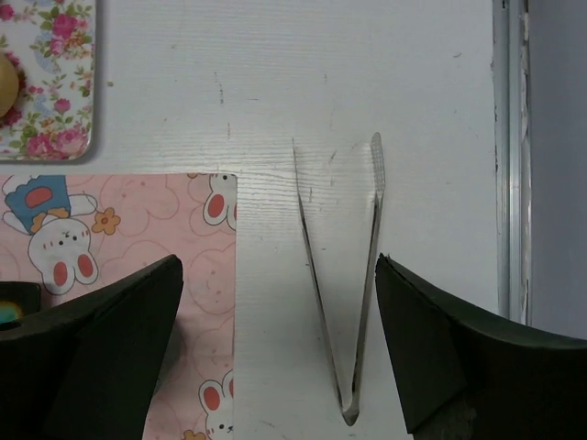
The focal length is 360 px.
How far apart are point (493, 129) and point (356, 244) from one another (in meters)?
0.184

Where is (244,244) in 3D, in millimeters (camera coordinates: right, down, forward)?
(-49, 19, 355)

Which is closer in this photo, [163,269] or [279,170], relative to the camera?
[163,269]

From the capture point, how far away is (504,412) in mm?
63

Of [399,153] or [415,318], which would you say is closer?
[415,318]

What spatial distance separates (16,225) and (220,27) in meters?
0.284

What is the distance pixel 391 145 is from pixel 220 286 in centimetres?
22.1

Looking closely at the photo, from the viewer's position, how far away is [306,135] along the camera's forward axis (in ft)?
1.179

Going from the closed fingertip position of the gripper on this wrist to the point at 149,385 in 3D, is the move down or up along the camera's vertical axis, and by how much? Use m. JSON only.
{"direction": "down", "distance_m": 0.036}

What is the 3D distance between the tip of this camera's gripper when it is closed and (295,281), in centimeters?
21.0

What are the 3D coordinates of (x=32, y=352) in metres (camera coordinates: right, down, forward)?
(-0.047, 0.023, 0.064)

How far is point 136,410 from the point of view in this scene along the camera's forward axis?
0.107 meters

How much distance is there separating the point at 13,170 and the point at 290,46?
30.3 cm

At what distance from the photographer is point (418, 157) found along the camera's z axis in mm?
361

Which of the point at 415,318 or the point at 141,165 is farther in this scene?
the point at 141,165

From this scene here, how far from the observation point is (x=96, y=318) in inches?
3.35

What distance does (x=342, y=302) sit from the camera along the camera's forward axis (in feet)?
1.169

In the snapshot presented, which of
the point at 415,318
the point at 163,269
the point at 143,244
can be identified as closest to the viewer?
the point at 415,318

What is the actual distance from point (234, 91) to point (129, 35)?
4.73 inches

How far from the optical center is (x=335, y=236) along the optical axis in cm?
35.8

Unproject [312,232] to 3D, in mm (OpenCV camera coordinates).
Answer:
(18, 7, 357)

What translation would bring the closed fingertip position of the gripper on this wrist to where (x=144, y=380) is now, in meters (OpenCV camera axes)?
(-0.041, 0.032, -0.037)

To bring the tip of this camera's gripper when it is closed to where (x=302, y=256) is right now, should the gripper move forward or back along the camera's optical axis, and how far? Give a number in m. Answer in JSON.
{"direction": "forward", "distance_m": 0.207}

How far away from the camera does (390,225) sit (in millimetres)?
359

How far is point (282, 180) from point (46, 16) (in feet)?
0.939

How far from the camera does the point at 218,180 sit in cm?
35.6

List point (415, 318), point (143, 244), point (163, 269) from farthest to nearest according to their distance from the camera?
point (143, 244) > point (163, 269) > point (415, 318)
